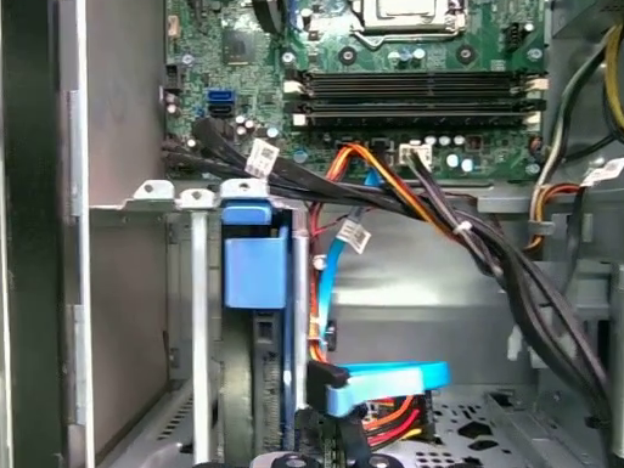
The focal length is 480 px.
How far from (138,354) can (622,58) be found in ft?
1.163

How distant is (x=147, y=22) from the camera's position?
0.286 metres

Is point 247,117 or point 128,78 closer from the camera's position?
point 128,78

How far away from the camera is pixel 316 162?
0.315m

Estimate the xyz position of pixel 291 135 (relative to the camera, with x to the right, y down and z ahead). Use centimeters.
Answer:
(-1.4, -6.4, 31.5)

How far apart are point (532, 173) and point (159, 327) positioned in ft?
0.854

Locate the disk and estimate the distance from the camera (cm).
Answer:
(249,270), 17.9 cm

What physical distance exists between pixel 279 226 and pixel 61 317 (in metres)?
0.085

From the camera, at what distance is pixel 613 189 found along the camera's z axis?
9.33 inches

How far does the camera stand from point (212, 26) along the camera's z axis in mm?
315

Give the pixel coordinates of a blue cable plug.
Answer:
[388,384]

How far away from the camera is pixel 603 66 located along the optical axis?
30.9cm

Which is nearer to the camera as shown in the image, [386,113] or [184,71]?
[386,113]

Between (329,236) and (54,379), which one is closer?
(54,379)

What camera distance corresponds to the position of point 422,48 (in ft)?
1.020

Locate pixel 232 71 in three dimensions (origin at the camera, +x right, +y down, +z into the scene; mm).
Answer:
(-52, -107, 315)

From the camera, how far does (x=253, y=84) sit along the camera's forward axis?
12.38 inches

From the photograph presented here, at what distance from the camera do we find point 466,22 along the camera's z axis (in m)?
0.309

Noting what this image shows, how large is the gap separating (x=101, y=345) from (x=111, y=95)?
0.398ft
